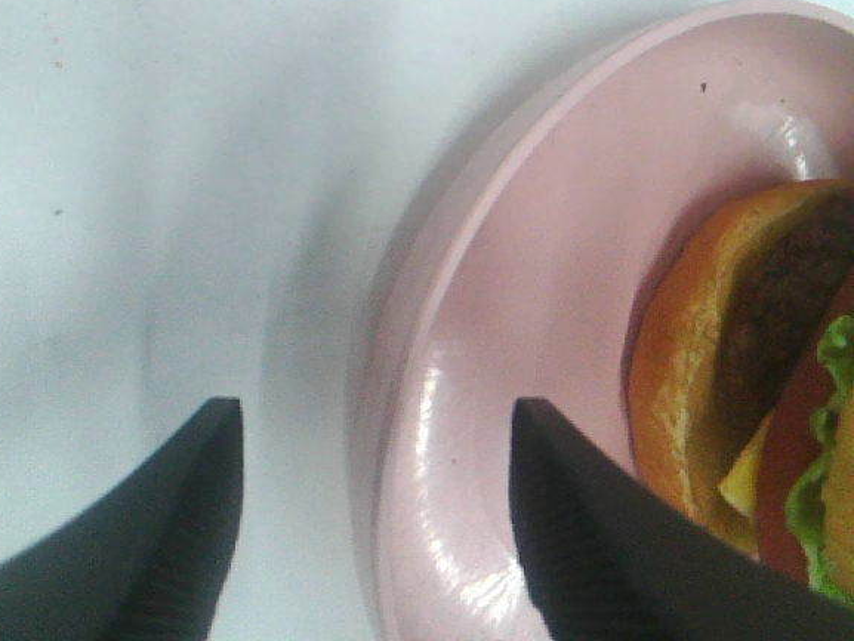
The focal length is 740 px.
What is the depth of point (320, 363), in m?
0.168
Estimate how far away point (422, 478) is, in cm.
18.0
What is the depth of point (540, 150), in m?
0.184
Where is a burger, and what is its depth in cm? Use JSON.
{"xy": [740, 382], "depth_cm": 18.0}
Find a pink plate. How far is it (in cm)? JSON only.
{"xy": [526, 274], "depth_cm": 18.5}
